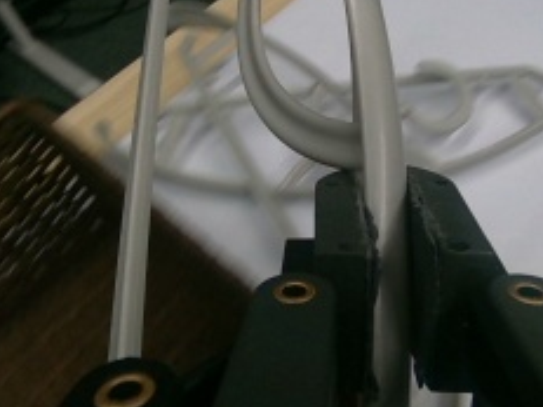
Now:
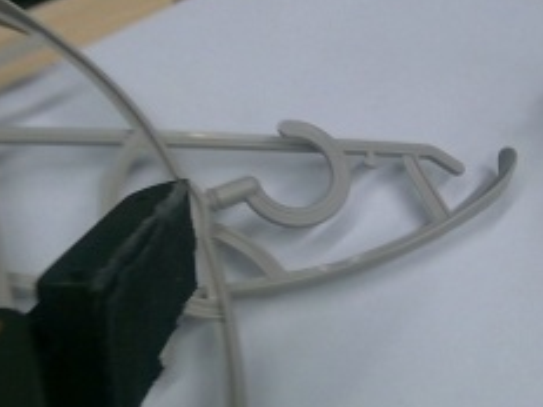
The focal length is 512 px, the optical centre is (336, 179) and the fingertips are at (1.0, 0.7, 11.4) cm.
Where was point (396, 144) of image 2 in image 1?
[502, 68]
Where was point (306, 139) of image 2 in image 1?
[436, 74]
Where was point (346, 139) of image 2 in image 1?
[466, 69]
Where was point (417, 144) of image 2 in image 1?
[519, 66]
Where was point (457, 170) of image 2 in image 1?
out of view
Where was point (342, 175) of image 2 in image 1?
[466, 95]
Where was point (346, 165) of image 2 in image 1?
[468, 88]
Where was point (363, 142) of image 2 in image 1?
[478, 70]
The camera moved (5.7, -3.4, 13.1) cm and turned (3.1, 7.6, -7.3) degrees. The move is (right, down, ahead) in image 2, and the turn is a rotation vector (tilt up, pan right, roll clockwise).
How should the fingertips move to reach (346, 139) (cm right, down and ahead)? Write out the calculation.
Match in image 1: (466, 69)
Lens distortion: small
Without the rotation = (466, 69) rotated by (-3.1, -7.6, 7.3) degrees = (406, 113)
Shift in x = 406 − 346 = 60 px
Pixels from centre = 406 − 336 = 70 px
Depth = (focal length × move right − pixels from centre × move ahead) ÷ shift = (512 × 5.7 − 70 × 13.1) ÷ 60 = (2918.4 − 917) ÷ 60 = 2001.4 ÷ 60 = 33.4 cm
Right of the camera = (x − centre x) × depth ÷ focal length = (346 − 336) × 33.4 ÷ 512 = 0.7 cm
Down from the camera = (y − centre y) × depth ÷ focal length = (139 − 179) × 33.4 ÷ 512 = -2.6 cm
Offset = (right, down, depth) − fingertips = (0.7, -2.6, 33.4) − (1.0, 0.7, 11.4) = (-0.3, -3.3, 22.0) cm
If I closed now, would that point be between the fingertips? no
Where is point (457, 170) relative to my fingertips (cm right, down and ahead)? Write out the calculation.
Match in image 1: out of view, so can't triangulate
Estimated depth ≈ 33.1 cm
Right of the camera = (x − centre x) × depth ÷ focal length = (457 − 336) × 33.1 ÷ 512 = 7.8 cm
Down from the camera = (y − centre y) × depth ÷ focal length = (170 − 179) × 33.1 ÷ 512 = -0.6 cm
Offset = (right, down, depth) − fingertips = (7.8, -0.6, 33.1) − (1.0, 0.7, 11.4) = (6.8, -1.3, 21.7) cm
If I closed now, would that point be between the fingertips? no
